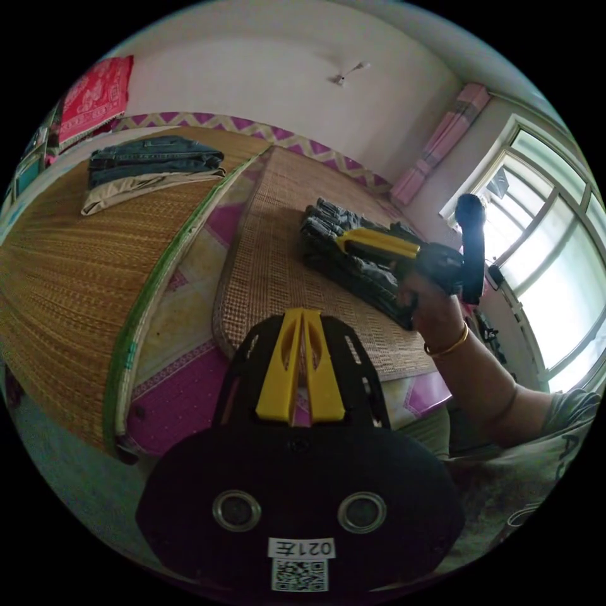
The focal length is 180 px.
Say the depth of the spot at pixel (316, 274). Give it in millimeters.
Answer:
360 millimeters
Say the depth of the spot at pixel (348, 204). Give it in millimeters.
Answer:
841 millimeters
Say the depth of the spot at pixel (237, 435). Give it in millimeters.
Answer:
48 millimeters
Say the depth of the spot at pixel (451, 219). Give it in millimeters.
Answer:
1306 millimeters
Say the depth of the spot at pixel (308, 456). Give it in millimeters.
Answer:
43 millimeters
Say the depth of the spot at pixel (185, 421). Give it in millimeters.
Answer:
145 millimeters
